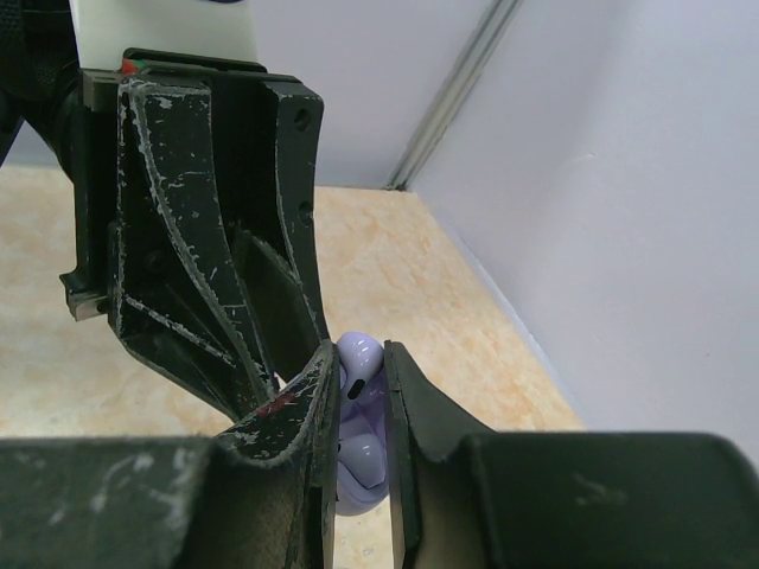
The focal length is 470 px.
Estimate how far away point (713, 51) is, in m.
0.518
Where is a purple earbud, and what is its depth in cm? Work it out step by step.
Position in the image: (362, 455)
Edge pixels: (362, 334), (362, 512)
Size in the image = 512 - 334 = 178 px
Real size ~ 5.5 cm
Distance from the camera = focal length * real size / size in the image = 470 * 5.5 / 178 = 14.5 cm
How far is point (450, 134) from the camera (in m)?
0.840
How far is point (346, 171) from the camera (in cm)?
85.4
